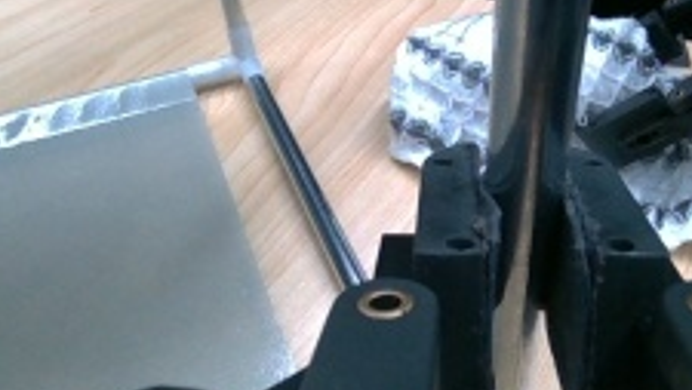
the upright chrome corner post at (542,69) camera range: 7.6 centimeters.
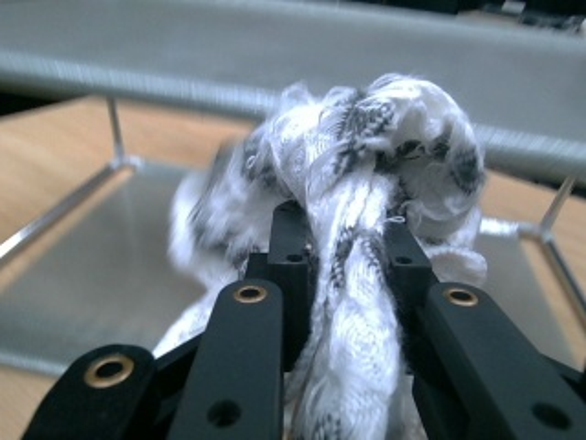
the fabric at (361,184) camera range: 9.8 centimeters.
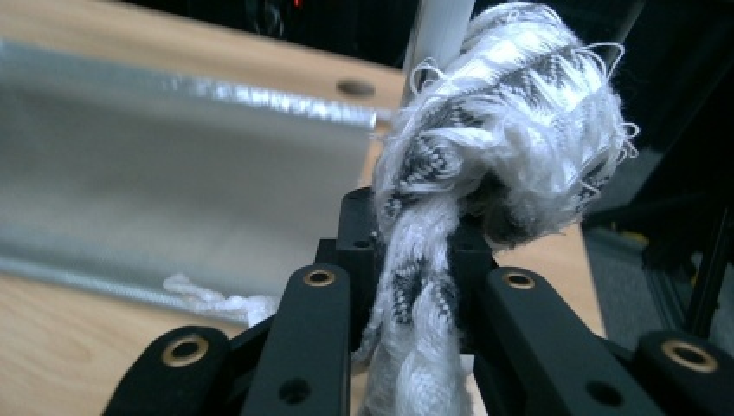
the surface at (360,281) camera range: 8.3 centimeters.
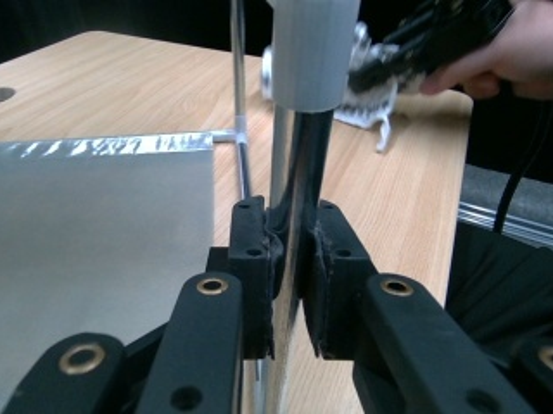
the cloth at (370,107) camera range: 37.8 centimeters.
